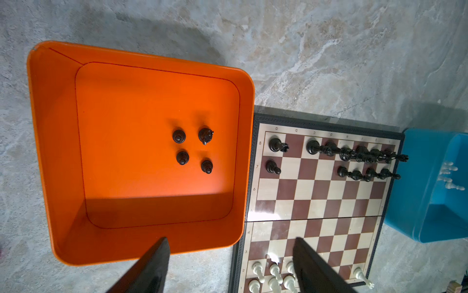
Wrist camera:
lateral move to align with the board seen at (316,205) (cm; count right as positive):
14.0
offset from gripper axis to the orange tray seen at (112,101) (cm; count right and up as positive):
-13.0, 5.1
